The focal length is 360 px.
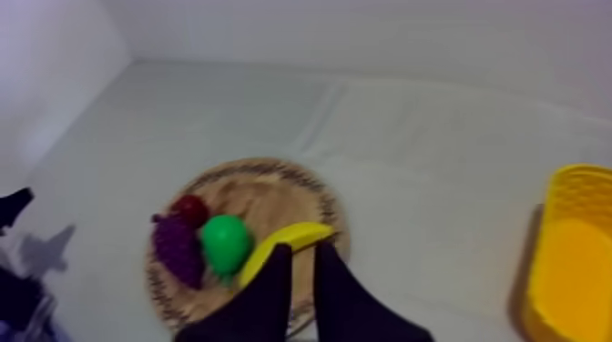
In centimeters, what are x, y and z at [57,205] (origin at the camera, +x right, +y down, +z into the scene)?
(-53.8, 6.8, 59.2)

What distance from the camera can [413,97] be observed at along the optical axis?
61.0 centimetres

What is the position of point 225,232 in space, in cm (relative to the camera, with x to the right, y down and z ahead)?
(-11.3, 7.4, 42.5)

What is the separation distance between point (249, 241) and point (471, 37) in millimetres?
483

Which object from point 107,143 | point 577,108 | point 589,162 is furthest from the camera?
point 107,143

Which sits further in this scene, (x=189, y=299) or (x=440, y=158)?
(x=440, y=158)

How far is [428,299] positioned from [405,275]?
0.04 metres

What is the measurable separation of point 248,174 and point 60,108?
632 millimetres

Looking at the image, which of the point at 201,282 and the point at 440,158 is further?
the point at 440,158

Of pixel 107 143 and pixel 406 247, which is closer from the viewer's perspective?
pixel 406 247

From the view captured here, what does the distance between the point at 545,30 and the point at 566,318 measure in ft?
1.44

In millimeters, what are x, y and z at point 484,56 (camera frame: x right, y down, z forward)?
(294, -203, 549)

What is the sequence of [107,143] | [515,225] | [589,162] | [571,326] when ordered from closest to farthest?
[571,326] < [515,225] < [589,162] < [107,143]

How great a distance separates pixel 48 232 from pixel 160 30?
54.6 cm

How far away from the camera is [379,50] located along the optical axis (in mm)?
626

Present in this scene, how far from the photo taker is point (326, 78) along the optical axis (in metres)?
0.68

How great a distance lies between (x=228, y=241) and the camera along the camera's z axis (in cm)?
42.2

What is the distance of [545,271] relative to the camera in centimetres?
37.9

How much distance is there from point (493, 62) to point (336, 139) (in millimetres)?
316

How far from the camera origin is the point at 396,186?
496 millimetres

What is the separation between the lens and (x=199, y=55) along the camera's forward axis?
0.80 metres

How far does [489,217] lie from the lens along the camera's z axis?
44.1cm

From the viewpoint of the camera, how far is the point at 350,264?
433mm
